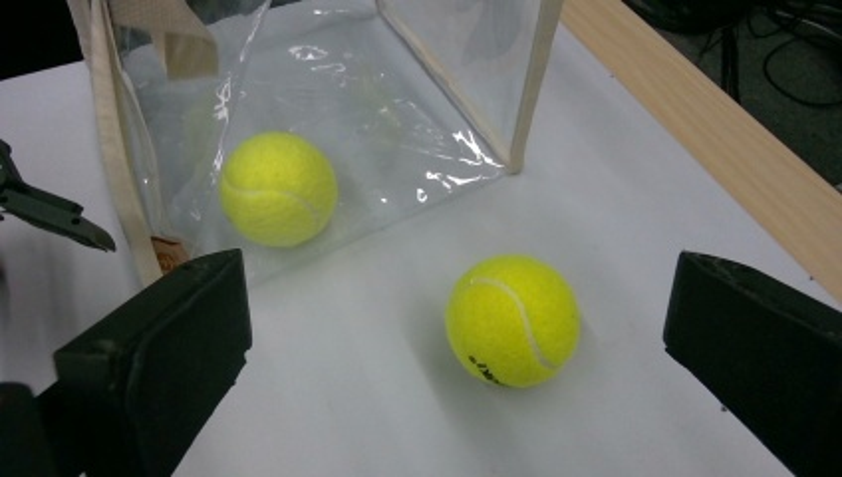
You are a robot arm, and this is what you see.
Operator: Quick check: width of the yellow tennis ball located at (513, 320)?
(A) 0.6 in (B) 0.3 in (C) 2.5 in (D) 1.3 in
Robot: C
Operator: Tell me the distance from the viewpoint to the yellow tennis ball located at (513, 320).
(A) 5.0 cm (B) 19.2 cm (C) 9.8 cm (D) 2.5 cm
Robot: B
